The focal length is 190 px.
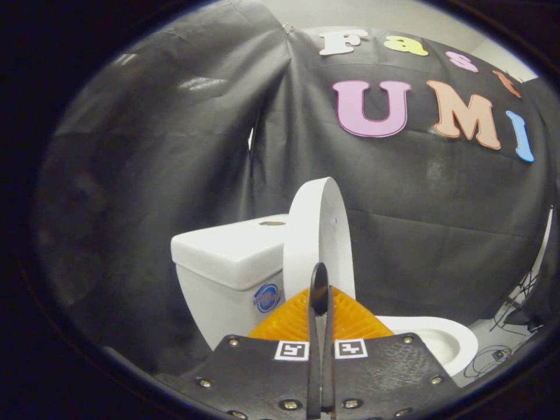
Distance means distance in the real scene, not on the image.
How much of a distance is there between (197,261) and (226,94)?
1.932ft

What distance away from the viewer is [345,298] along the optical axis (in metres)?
0.11

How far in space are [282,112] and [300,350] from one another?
2.653 ft

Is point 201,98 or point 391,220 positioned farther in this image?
point 391,220

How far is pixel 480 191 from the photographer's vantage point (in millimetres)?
422

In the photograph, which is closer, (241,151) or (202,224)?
(202,224)

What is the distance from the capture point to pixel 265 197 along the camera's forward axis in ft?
2.18

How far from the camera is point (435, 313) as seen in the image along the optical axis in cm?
50.8

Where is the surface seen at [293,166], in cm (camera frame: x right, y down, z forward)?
(4.7, -19.6, 73.8)

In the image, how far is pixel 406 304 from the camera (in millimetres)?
582

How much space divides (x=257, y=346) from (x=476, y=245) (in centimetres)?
85.2

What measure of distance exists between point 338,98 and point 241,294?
2.823ft

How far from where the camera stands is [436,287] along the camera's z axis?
518 mm

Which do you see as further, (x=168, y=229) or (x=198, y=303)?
(x=168, y=229)

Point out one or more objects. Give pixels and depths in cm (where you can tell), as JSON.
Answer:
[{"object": "toilet lid", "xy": [318, 233]}, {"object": "tank", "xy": [229, 254], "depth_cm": 17.0}]

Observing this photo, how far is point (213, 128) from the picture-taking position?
498 mm

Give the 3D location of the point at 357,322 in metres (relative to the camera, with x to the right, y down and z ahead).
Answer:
(0.039, 0.071, 0.081)

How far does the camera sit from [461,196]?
1.539 ft
